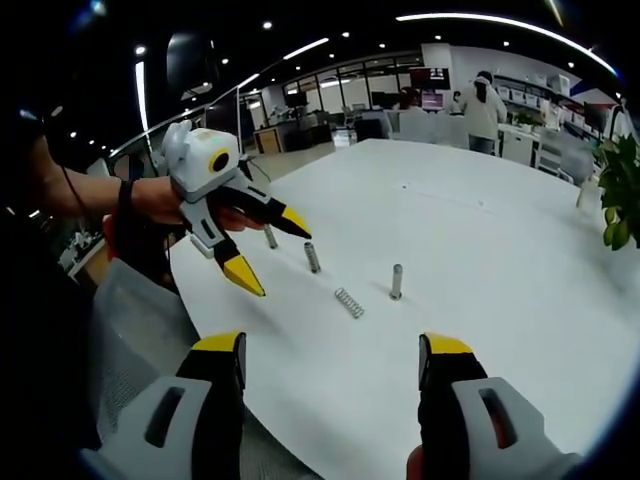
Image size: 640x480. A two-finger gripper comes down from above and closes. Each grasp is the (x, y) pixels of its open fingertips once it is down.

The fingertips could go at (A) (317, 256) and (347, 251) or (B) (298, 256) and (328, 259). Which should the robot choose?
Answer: B

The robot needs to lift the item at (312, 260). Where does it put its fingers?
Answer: [[301, 258], [324, 259]]

